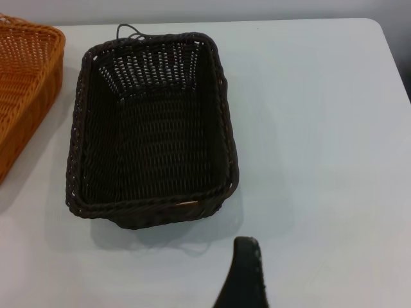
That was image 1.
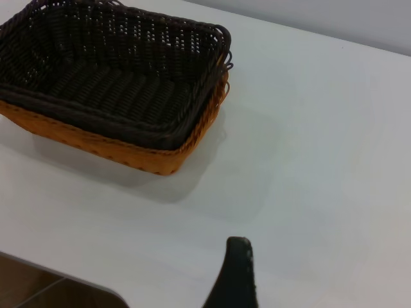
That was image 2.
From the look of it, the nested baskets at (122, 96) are 0.613 m from the camera.
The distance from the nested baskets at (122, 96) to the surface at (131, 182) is 0.154 m.
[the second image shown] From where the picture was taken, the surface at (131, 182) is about 0.535 m away.
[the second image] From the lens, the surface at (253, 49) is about 0.702 m away.
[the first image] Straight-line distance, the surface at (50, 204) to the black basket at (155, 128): 0.182 m.
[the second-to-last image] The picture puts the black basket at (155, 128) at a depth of 0.594 m.
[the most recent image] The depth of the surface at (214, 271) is 0.472 m.
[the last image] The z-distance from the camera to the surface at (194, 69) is 0.605 m.
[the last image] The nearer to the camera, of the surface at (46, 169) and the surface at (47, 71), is the surface at (46, 169).
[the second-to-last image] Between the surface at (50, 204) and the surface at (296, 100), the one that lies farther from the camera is the surface at (296, 100).
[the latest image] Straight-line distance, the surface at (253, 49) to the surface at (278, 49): 0.045 m.
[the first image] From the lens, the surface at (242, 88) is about 0.642 m away.
